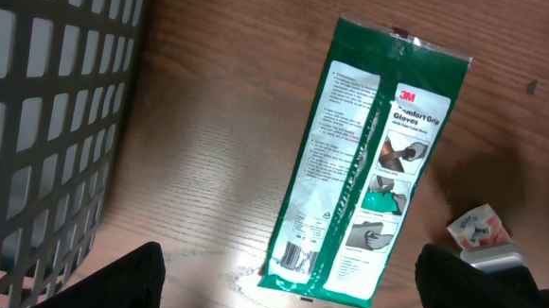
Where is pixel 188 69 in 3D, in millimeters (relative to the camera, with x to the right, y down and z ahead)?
(-84, -83, 305)

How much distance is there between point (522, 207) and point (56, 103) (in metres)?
0.449

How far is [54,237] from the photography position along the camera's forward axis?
21.5cm

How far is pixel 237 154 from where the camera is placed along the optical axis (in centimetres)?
32.6

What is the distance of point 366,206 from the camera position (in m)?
0.323

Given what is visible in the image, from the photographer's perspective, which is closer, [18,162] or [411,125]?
[18,162]

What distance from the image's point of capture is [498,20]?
0.958 feet

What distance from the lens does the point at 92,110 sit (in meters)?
0.214

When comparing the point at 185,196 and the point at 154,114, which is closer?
the point at 154,114

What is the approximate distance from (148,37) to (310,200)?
0.749ft

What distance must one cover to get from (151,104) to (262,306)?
0.874 feet

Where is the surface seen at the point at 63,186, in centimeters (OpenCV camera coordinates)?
(-13.7, 2.1, 20.5)

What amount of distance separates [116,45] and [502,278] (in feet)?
1.104

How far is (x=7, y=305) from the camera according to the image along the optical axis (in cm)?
18.2

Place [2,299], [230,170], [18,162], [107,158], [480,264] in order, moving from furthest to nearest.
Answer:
[230,170] > [107,158] > [480,264] > [2,299] > [18,162]

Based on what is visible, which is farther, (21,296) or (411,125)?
(411,125)

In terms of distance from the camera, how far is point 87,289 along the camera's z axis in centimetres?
6.6

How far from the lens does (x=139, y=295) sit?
0.083 m

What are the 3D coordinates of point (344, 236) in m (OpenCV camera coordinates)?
(0.076, 0.090, 0.332)

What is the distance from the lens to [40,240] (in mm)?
195

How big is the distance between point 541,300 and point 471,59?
225mm

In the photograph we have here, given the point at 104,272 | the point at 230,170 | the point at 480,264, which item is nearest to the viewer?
the point at 104,272

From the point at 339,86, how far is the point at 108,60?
198 millimetres
